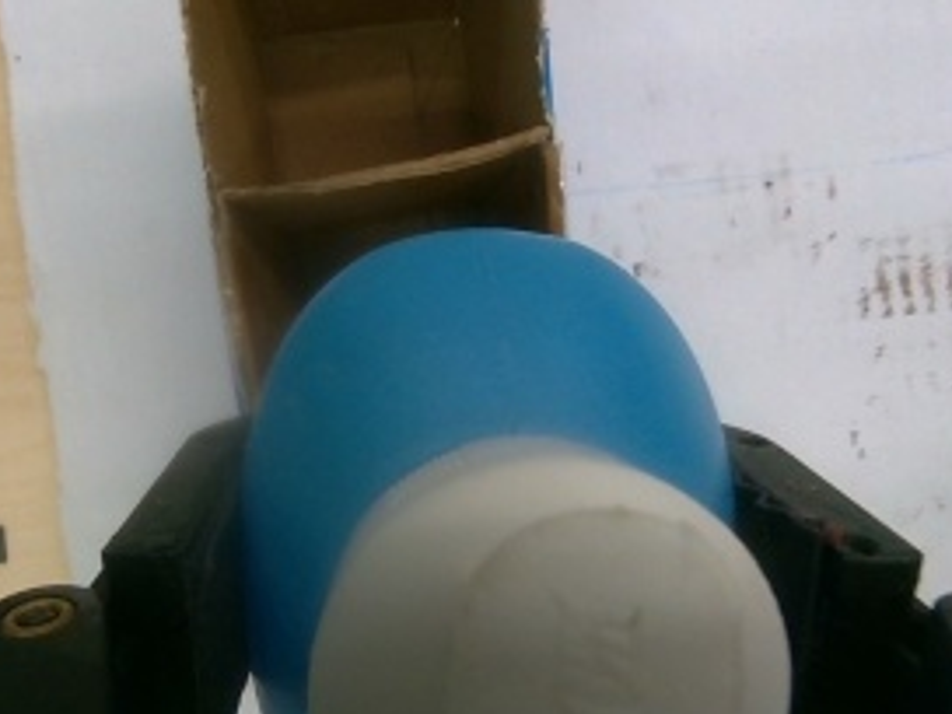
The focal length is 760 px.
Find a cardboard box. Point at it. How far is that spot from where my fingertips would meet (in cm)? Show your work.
Where the fingertips would meet: at (464, 471), depth ≈ 11.4 cm
Cardboard box: at (376, 131), depth ≈ 36.6 cm
Ahead = object depth - fingertip depth = 36.6 - 11.4 = 25.2 cm
Right of the fingertips ≈ -2.1 cm
Down from the fingertips ≈ -14.8 cm
Distance = √(ahead² + right² + down²) = √(25.2² + (-2.1)² + (-14.8)²) = 29.3 cm
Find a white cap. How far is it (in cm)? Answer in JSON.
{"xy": [551, 659], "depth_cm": 5.3}
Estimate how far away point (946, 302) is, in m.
0.380
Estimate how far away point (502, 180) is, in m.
0.252
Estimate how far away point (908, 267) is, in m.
0.377
